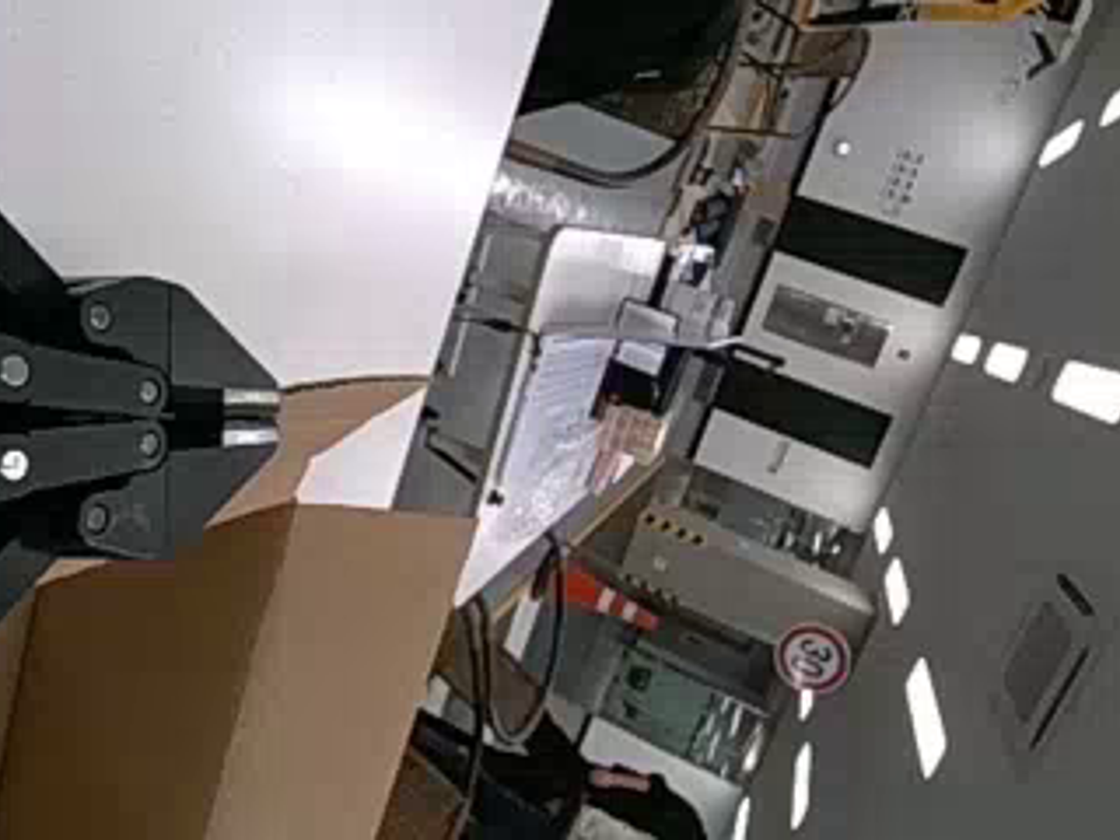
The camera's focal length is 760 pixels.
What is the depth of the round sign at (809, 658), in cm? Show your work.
Actual size ≈ 44.5 cm
Edge pixels: (775, 658), (848, 658)
Size in pixels = 848 − 775 = 73 px
Depth = focal length × actual size / size in pixels = 760 × 44.5 / 73 = 463.3 cm
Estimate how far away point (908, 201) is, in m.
9.196
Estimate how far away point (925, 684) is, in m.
5.303
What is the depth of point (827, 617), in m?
7.806
